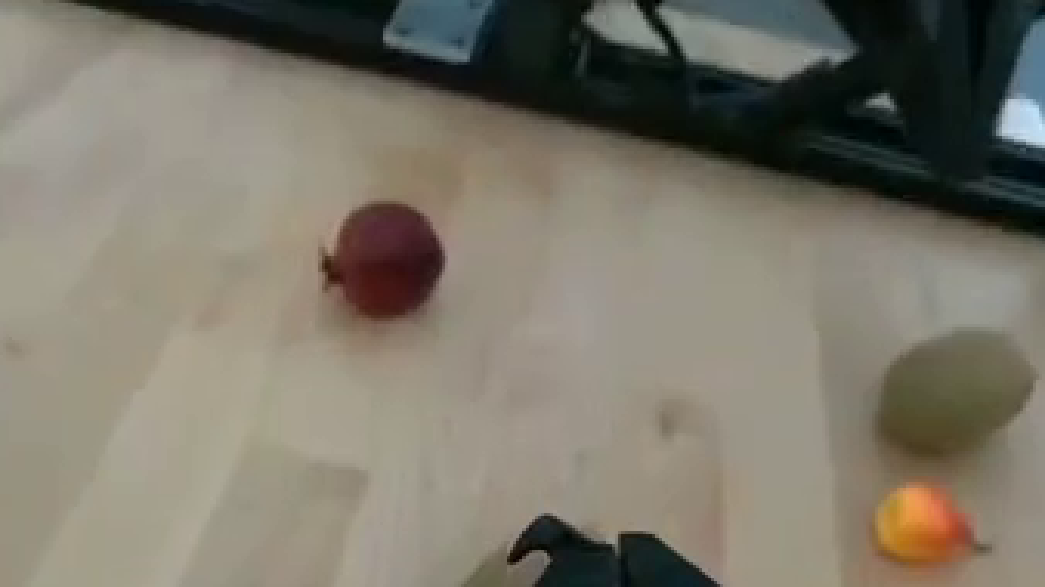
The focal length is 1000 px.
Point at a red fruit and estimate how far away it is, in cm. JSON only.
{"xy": [388, 261], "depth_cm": 42.2}
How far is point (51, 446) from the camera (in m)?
0.364
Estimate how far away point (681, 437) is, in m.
0.423
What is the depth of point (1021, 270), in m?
0.560
